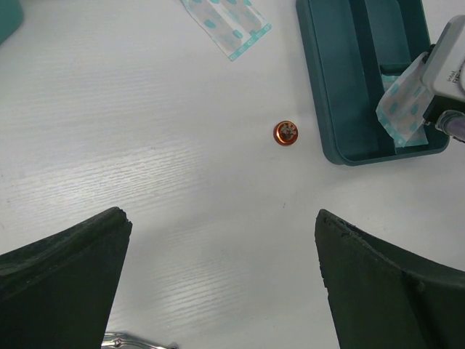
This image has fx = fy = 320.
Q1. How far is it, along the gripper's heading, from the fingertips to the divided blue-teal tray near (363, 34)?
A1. 0.281 meters

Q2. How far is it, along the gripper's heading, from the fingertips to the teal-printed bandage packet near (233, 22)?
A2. 0.262 meters

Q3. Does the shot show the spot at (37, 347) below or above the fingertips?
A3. Below

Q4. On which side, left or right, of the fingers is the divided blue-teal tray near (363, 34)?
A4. Right

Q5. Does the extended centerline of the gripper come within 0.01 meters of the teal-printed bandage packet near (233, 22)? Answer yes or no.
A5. No

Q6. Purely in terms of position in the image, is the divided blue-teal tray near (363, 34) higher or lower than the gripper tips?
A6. Higher

